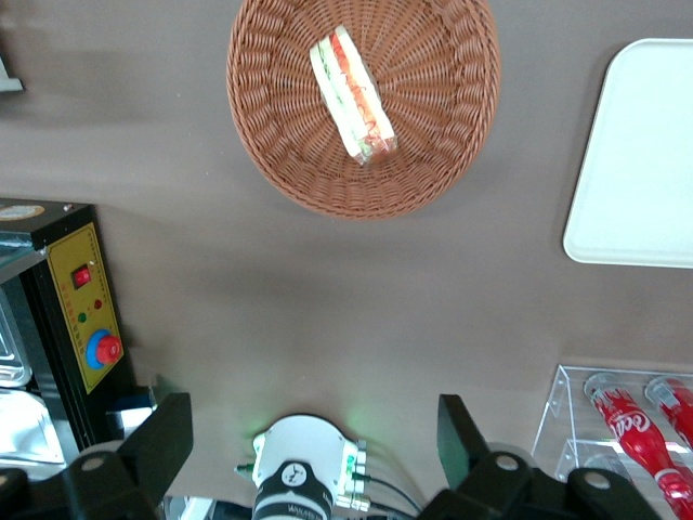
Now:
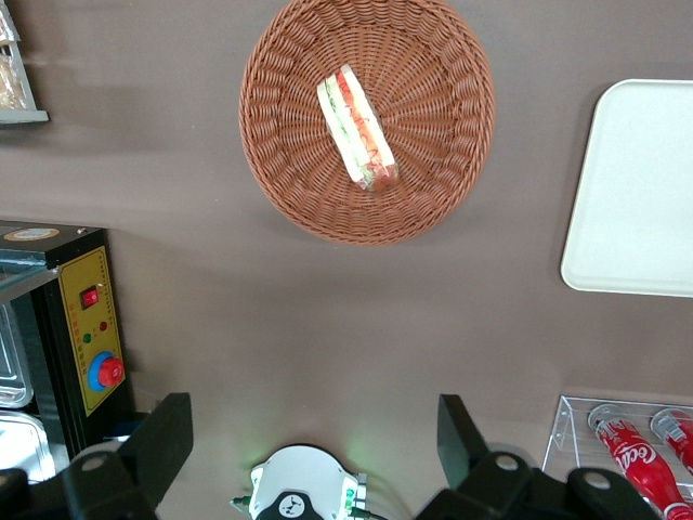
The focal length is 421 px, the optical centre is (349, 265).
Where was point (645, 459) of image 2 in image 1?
[639, 428]
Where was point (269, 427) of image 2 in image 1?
[269, 398]
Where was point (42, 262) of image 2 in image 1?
[29, 243]
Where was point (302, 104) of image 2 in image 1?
[294, 70]
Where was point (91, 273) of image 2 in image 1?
[81, 251]
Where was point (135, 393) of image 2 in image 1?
[135, 368]
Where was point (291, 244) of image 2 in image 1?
[287, 218]
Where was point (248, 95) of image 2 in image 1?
[236, 61]
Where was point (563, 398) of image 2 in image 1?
[560, 367]
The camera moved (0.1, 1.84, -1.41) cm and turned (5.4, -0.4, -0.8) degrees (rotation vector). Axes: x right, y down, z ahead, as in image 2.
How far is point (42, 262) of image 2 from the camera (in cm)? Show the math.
Match in image 1: (29, 243)
Lens distortion: small
Corrected for the turn = (29, 243) rotated by (-5.4, 0.4, 0.8) degrees = (34, 278)
Disparity in y = 278 - 262 = 16 px
Pixels from centre = 278 - 265 = 13 px
Depth = (focal length * move down - pixels from centre * move ahead) / disparity = (421 * 1.84 - 13 * (-1.41)) / 16 = (774.64 - (-18.33)) / 16 = 792.97 / 16 = 49.6 cm
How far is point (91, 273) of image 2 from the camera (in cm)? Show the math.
Match in image 1: (81, 251)
Lens distortion: small
Corrected for the turn = (81, 251) rotated by (-5.4, 0.4, 0.8) degrees = (85, 287)
Disparity in y = 287 - 273 = 14 px
Pixels from centre = 287 - 265 = 22 px
Depth = (focal length * move down - pixels from centre * move ahead) / disparity = (421 * 1.84 - 22 * (-1.41)) / 14 = (774.64 - (-31.02)) / 14 = 805.66 / 14 = 57.5 cm
